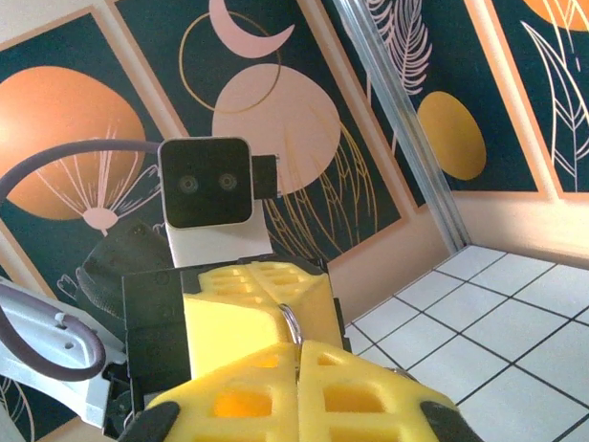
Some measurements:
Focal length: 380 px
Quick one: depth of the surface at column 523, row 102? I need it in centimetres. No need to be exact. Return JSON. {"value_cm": 53}
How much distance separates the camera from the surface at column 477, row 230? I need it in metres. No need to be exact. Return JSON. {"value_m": 0.79}
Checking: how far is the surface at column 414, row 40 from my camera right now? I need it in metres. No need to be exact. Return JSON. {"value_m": 0.66}
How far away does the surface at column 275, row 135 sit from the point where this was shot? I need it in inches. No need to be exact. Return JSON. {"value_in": 29}
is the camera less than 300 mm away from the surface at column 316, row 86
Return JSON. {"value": false}
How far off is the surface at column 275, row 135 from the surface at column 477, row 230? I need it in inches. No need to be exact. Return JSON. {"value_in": 18}
